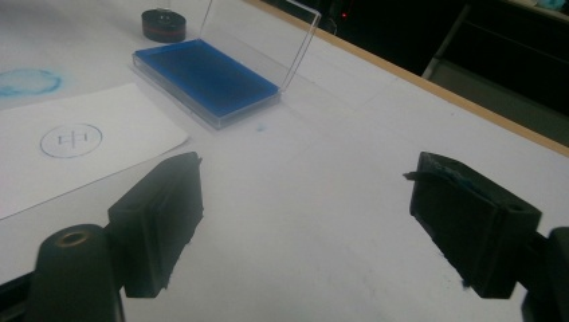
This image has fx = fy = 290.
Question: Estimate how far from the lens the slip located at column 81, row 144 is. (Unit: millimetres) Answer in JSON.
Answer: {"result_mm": 217}

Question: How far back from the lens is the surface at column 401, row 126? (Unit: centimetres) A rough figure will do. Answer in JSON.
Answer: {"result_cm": 33}

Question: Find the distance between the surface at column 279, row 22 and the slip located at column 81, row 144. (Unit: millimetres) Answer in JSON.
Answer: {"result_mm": 213}

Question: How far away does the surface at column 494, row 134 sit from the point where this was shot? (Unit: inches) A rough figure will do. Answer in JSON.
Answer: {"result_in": 14}

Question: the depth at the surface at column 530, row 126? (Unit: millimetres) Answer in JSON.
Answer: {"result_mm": 1407}

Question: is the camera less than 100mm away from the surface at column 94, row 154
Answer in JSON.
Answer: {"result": false}

